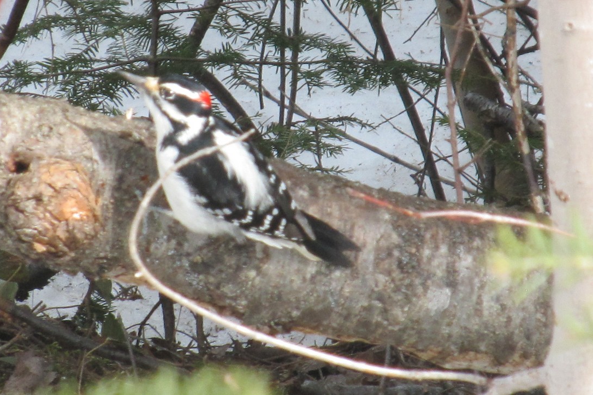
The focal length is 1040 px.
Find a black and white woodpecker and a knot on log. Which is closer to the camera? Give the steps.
Black and white woodpecker: at (226, 175), depth: about 78.9 cm
Knot on log: at (52, 206), depth: about 69.6 cm
Comparison: 69.6 < 78.9
Answer: knot on log
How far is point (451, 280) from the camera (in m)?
0.77
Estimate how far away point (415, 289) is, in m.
0.77
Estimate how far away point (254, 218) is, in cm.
75.6
